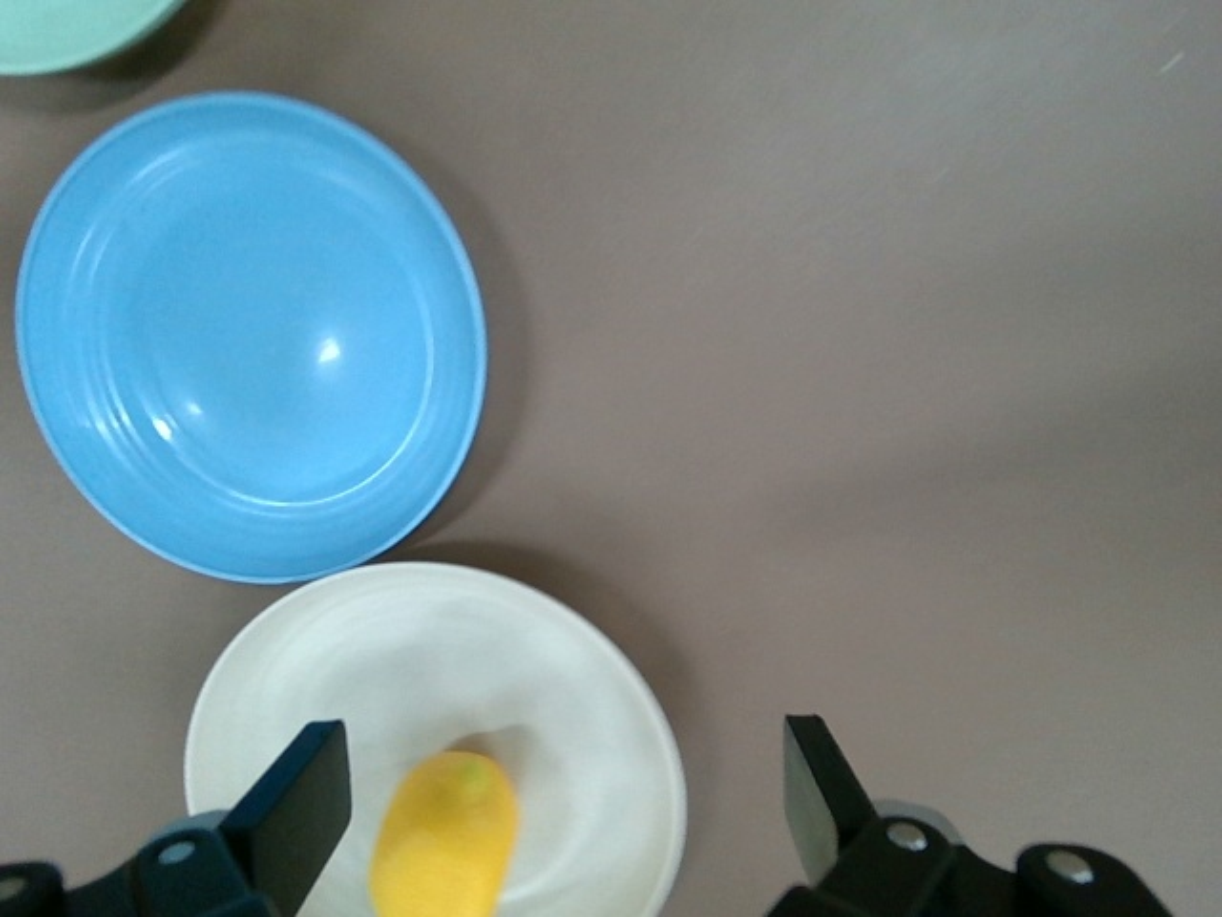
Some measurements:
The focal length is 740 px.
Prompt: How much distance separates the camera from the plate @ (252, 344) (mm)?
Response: Around 316 millimetres.

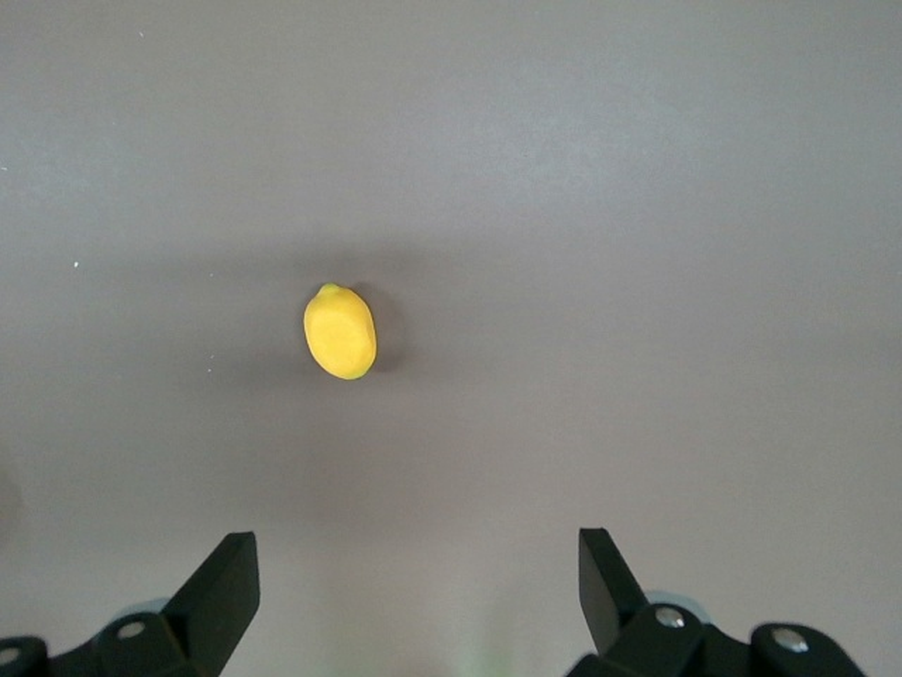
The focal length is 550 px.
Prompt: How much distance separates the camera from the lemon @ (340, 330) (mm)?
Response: Around 485 millimetres.

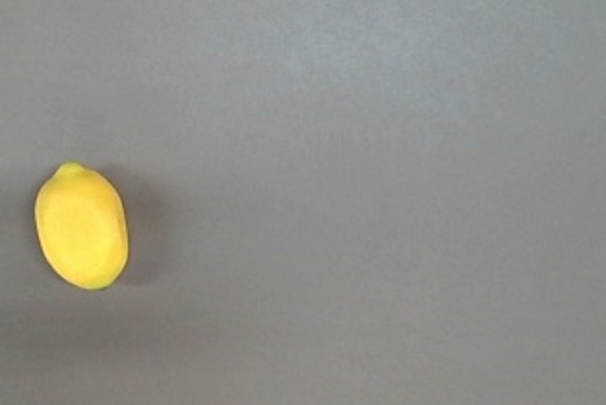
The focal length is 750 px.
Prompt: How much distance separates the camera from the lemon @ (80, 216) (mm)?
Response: Around 506 millimetres.

